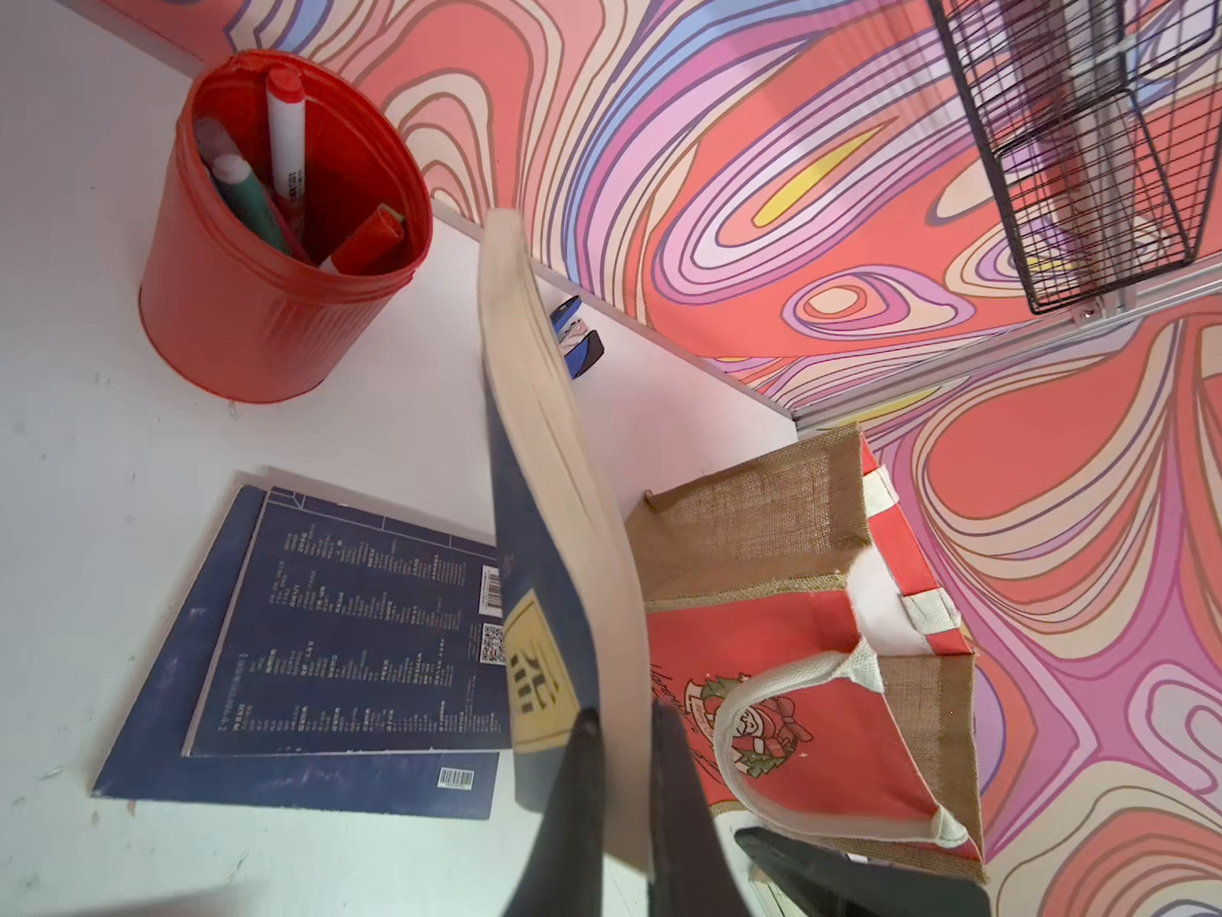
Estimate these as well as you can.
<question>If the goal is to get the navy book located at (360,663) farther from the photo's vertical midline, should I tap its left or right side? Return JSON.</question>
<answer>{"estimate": "right"}</answer>
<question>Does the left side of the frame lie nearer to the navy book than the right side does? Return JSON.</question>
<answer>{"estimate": "yes"}</answer>
